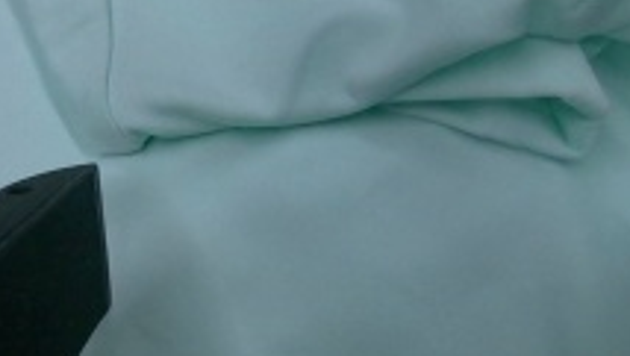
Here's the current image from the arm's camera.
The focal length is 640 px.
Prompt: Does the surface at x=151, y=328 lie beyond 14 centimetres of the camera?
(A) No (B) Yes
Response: A

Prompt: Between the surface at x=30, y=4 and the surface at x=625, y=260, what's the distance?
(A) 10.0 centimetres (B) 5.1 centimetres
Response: A

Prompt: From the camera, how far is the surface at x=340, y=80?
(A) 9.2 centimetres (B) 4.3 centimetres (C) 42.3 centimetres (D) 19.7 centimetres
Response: A

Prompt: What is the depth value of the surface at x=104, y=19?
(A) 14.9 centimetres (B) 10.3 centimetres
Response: B

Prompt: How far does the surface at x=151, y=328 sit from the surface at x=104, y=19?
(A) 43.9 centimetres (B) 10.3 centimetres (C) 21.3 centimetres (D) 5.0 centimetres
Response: D

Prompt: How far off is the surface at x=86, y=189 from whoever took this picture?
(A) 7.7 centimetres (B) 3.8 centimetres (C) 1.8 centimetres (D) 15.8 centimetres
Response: A

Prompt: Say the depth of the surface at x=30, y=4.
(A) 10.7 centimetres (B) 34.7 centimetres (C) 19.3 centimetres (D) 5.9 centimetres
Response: A

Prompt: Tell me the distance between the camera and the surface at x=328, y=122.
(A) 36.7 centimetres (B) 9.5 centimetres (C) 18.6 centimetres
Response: B

